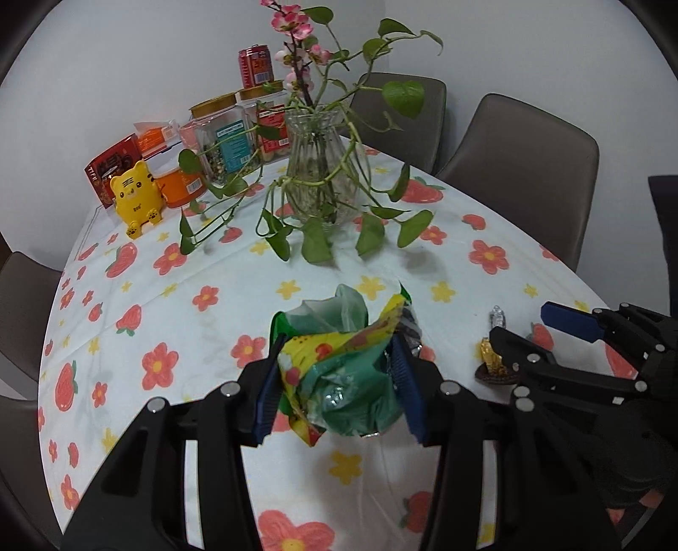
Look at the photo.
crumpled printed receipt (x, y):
not visible
the point at 154,182 observed depth:
15 inches
pixel of the yellow tiger toy:
134,195
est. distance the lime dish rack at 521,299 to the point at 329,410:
not found
